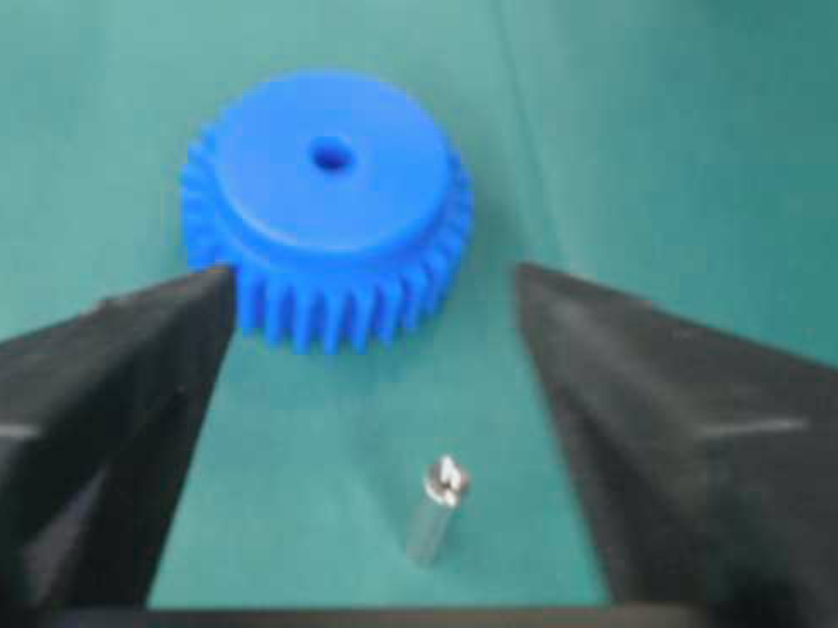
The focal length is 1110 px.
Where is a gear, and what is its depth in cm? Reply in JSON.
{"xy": [328, 209], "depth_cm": 31.1}
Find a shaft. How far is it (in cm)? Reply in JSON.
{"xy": [434, 509], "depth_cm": 26.4}
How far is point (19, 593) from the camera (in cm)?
8.6
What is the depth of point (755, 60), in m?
0.416
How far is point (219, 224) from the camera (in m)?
0.318
